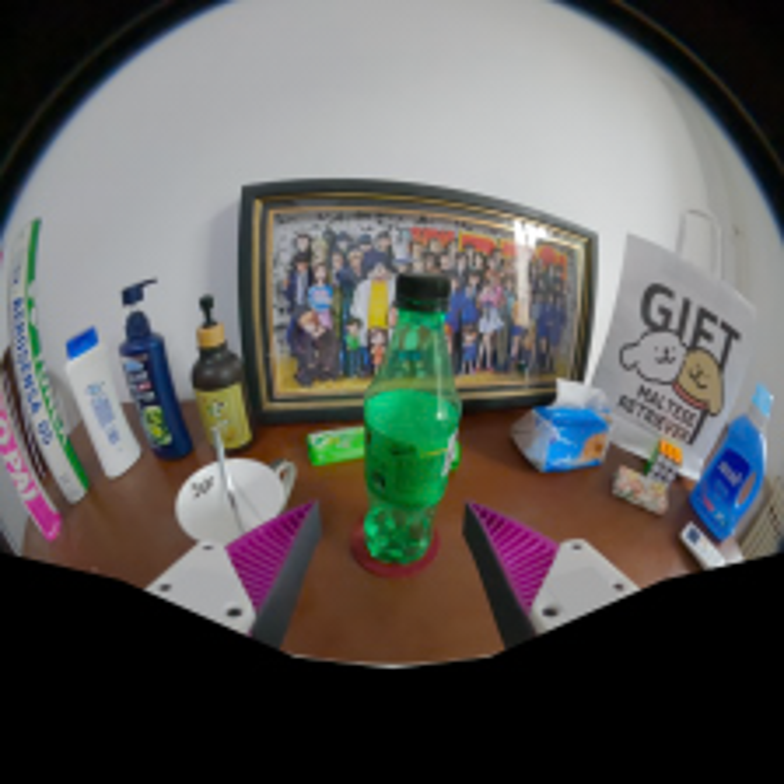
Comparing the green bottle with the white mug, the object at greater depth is the white mug.
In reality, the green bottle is 5.7cm wide.
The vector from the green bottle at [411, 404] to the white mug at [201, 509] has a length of 20.1cm.
